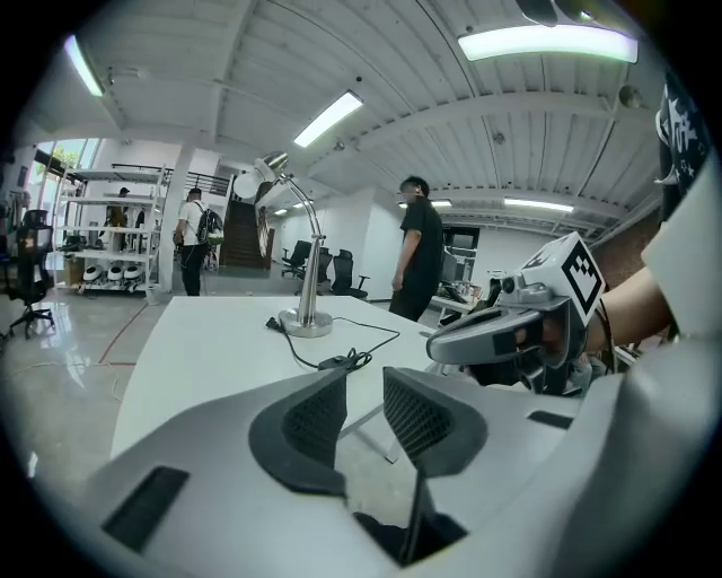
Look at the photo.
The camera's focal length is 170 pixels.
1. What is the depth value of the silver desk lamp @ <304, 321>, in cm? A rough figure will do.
43 cm.
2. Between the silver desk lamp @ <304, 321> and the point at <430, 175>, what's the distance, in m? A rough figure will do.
3.50 m.
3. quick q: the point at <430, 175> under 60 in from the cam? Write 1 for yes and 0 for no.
0
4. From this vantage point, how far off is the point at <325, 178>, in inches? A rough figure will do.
136 in.
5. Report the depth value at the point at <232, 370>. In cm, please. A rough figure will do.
22 cm.
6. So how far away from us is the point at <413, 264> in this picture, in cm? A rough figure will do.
110 cm.
